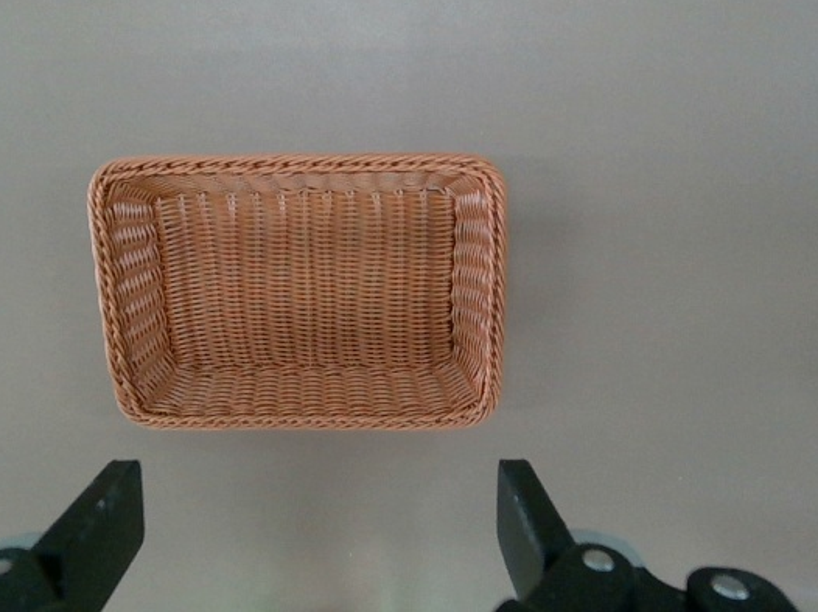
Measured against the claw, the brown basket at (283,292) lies left.
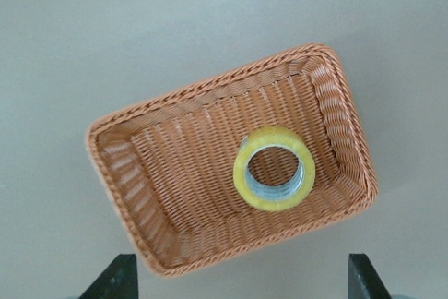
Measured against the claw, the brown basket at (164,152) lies left.
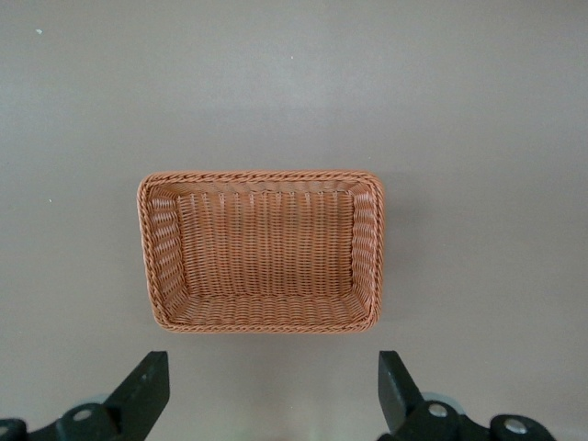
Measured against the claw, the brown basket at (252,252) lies left.
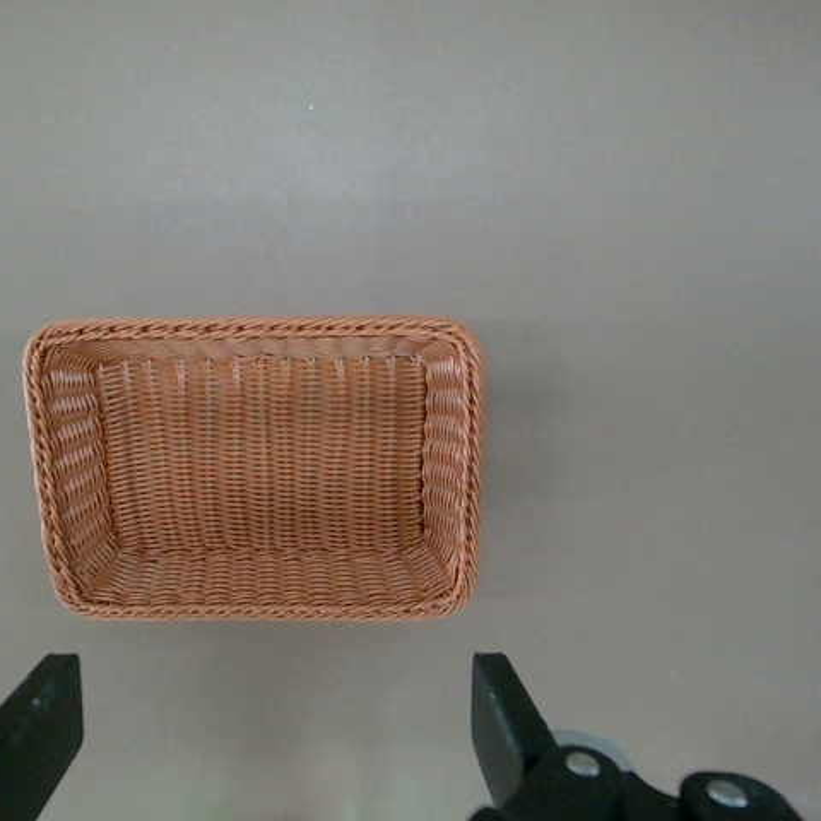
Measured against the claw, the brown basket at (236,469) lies left.
